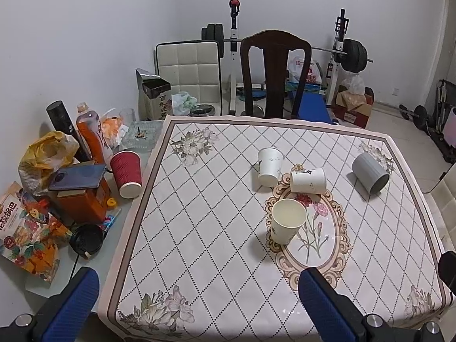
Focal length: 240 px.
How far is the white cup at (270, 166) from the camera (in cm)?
64.2
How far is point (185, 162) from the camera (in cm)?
72.1
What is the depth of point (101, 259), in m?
0.544
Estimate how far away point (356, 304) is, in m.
0.407
